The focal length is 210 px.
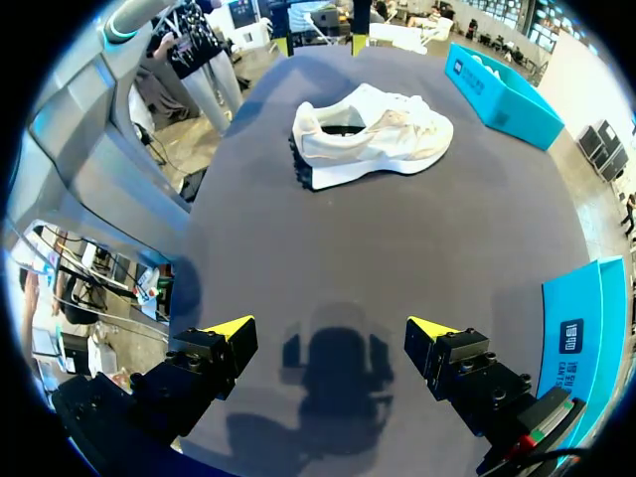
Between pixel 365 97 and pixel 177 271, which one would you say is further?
pixel 177 271

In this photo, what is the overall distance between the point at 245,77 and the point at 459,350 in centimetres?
318.3

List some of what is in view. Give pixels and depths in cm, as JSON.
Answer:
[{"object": "shoe", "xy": [373, 134], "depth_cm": 23.6}]

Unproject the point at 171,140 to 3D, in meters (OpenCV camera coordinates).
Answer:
(-1.847, -1.196, 1.648)

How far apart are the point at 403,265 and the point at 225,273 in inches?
9.82

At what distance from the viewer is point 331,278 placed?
26.3 cm

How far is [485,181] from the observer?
1.002 ft

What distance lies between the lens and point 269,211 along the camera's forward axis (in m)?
0.30

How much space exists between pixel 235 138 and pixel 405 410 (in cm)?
57.0

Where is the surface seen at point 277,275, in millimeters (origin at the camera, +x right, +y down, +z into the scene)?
(-72, 41, 268)

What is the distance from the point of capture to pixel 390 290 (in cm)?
25.2

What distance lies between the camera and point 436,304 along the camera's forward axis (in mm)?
241

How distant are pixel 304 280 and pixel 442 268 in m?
0.19

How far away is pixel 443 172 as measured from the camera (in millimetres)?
314

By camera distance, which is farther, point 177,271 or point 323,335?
point 177,271

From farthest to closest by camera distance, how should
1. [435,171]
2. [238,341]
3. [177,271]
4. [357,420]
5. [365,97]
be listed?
[435,171], [177,271], [365,97], [357,420], [238,341]

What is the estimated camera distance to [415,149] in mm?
274

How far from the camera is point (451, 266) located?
257 millimetres
